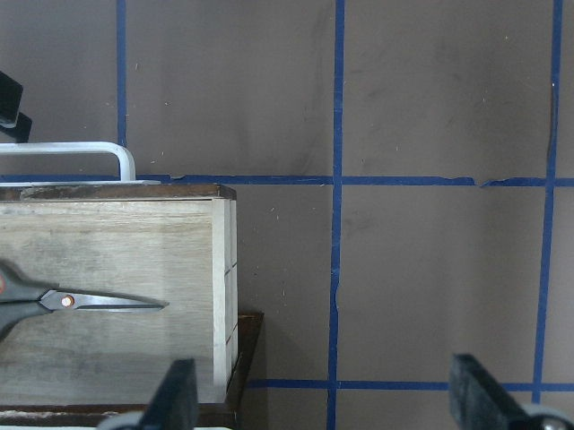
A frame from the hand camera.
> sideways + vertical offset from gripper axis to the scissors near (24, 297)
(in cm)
left 22.8 cm and down 2.7 cm
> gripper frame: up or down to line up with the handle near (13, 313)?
down
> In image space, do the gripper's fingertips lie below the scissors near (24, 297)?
yes
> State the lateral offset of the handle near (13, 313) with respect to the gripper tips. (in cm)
left 23.2 cm
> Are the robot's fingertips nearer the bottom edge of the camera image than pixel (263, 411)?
no
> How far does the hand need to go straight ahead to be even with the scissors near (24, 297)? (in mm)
approx. 172 mm
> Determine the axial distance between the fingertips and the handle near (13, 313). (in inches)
approx. 6.4 in
